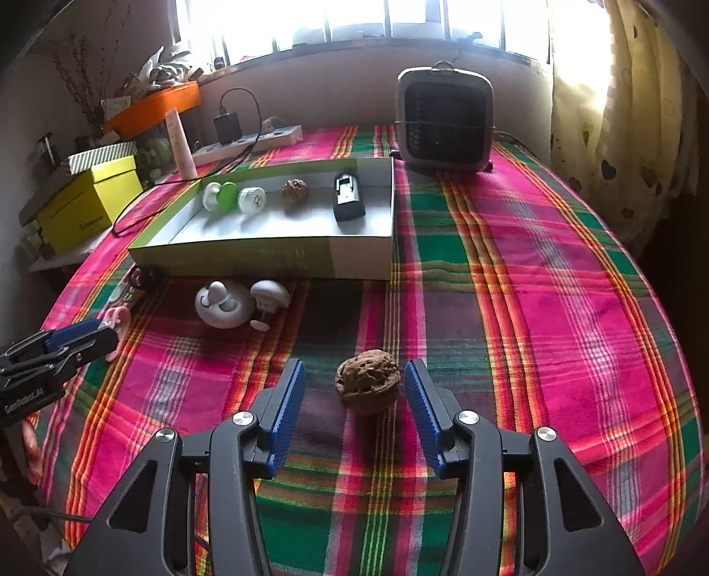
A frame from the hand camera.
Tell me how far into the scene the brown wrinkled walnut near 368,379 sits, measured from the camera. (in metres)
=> Depth: 0.108 metres.
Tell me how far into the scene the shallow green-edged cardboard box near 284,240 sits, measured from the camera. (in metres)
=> Depth: 0.166 metres.
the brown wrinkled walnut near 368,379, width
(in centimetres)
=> It's about 2.9 centimetres across.
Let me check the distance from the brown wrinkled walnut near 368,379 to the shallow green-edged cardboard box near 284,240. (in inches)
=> 4.0 inches or so.
